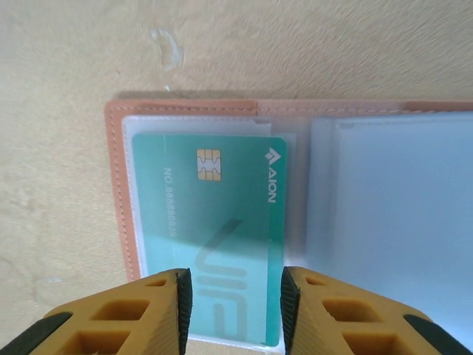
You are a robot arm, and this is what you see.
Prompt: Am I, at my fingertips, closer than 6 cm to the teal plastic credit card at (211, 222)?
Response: Yes

